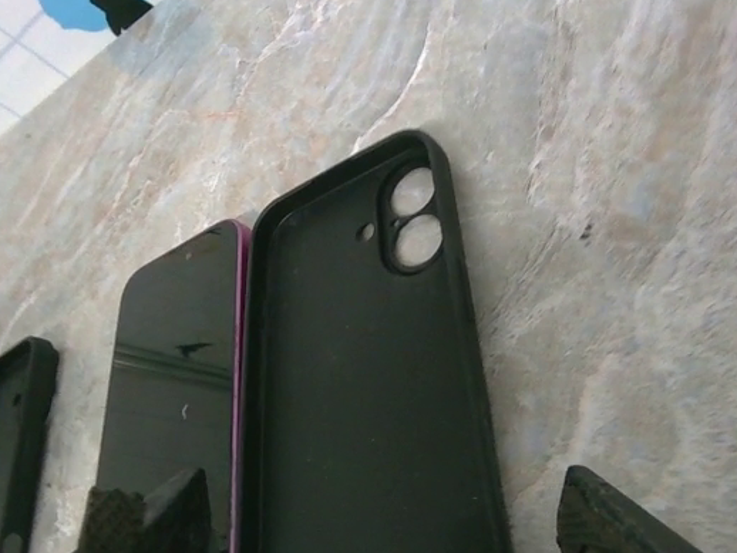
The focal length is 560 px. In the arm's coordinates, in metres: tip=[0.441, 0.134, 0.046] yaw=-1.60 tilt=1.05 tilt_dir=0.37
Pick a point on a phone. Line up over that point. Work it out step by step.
Phone: at (174, 418)
Spot straight below the gripper: (472, 514)
Gap right in the picture ≈ -0.101 m
Gap up in the picture ≈ 0.034 m
Picture right, in the arm's axes = (cos(yaw), sin(yaw)) = (cos(-1.60), sin(-1.60)) = (-0.029, -1.000)
Picture up, in the arm's axes = (-sin(yaw), cos(yaw)) = (1.000, -0.029)
Move = gap right × picture right + gap up × picture up = -0.101 × (-0.029, -1.000) + 0.034 × (1.000, -0.029) = (0.037, 0.100) m
Goal = tip + move = (0.441, 0.134) + (0.037, 0.100) = (0.478, 0.234) m
Length of the move = √(0.037² + 0.100²) = 0.107 m
Lined up before moving (within 0.02 m)? 0.107 ≥ 0.02, so no
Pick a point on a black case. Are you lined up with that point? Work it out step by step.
Black case: at (376, 521)
Spot straight below the gripper: (472, 514)
Gap right in the picture ≈ -0.025 m
Gap up in the picture ≈ -0.001 m
Picture right, in the arm's axes = (cos(yaw), sin(yaw)) = (cos(-1.60), sin(-1.60)) = (-0.029, -1.000)
Picture up, in the arm's axes = (-sin(yaw), cos(yaw)) = (1.000, -0.029)
Move = gap right × picture right + gap up × picture up = -0.025 × (-0.029, -1.000) + (-0.001) × (1.000, -0.029) = (0.000, 0.025) m
Goal = tip + move = (0.441, 0.134) + (0.000, 0.025) = (0.441, 0.159) m
Length of the move = √(0.000² + 0.025²) = 0.025 m
Lined up (within 0.02 m)? 0.025 ≥ 0.02, so no
